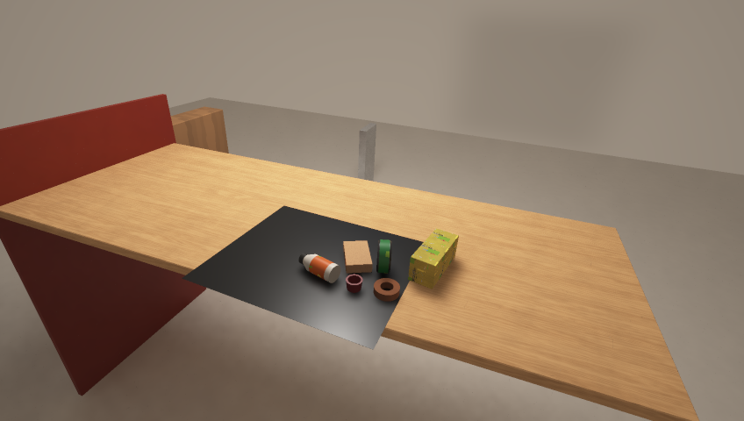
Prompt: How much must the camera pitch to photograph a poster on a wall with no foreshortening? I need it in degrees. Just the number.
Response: 28

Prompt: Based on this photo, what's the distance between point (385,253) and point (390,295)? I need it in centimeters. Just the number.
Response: 10.7

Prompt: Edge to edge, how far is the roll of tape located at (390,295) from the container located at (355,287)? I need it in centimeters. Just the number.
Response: 2.8

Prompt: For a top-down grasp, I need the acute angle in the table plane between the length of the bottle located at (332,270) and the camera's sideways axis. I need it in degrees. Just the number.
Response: 35

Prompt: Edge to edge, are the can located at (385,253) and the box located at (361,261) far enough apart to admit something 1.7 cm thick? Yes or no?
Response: no

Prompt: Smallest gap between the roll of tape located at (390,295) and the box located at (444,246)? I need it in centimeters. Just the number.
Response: 4.5

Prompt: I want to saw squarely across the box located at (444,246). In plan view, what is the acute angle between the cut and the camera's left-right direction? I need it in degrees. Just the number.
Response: 29

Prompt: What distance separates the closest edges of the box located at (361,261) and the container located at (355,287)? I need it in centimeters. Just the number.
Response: 3.7

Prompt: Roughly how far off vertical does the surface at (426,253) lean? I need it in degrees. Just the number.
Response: 90

